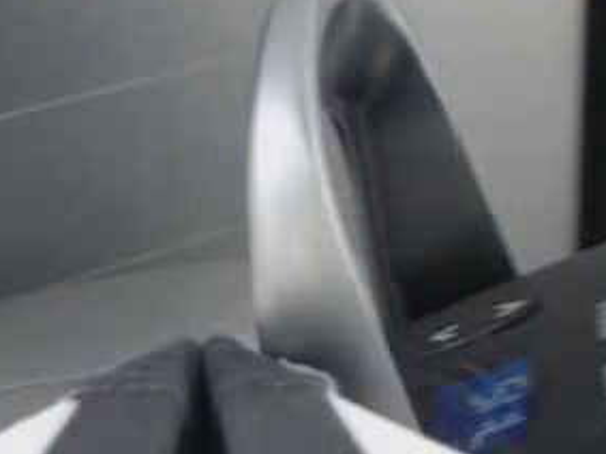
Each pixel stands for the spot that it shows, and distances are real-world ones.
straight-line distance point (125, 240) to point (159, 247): 1 cm.
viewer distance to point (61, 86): 34 cm.
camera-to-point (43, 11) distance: 33 cm.
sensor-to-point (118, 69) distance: 35 cm.
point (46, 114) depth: 34 cm.
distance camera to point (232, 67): 36 cm.
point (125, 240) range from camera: 37 cm.
